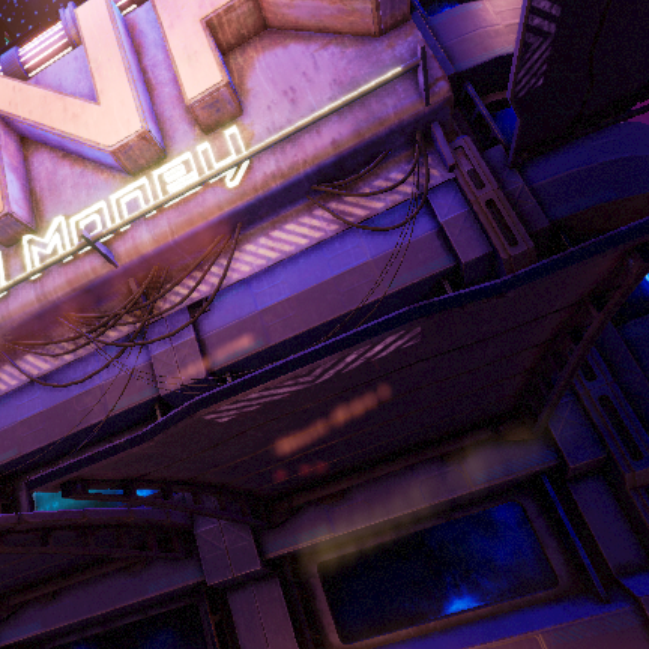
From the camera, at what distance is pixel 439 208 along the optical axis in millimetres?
7621

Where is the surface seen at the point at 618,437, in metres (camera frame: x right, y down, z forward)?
(3.33, 1.35, 5.89)

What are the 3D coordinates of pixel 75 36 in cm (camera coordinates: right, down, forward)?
(-511, -577, 1001)

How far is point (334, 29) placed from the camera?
25.8ft

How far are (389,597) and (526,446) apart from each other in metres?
2.82

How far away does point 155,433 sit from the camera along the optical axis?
2789 mm

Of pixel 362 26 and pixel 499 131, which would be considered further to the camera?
pixel 499 131

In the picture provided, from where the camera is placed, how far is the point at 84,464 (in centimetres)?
287

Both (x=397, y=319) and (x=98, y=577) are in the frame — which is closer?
(x=397, y=319)

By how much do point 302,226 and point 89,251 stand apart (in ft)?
11.5

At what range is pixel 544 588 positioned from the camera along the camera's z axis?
6.31 metres

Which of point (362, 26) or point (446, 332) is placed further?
point (362, 26)

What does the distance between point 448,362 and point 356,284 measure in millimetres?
4006

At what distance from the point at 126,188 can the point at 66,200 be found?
1.28m

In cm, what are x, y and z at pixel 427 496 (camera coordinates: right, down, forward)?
(133, 230, 633)

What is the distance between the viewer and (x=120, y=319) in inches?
317

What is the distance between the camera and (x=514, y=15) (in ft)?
29.8

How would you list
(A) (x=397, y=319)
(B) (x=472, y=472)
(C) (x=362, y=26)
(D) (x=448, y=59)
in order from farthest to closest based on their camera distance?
(D) (x=448, y=59) > (C) (x=362, y=26) > (B) (x=472, y=472) > (A) (x=397, y=319)

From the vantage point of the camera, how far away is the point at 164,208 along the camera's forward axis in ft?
24.9

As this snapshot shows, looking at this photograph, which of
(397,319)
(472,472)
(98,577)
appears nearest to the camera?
(397,319)

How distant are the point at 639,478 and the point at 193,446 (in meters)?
5.17

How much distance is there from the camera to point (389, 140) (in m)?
7.50

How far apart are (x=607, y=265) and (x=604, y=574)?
5.11m
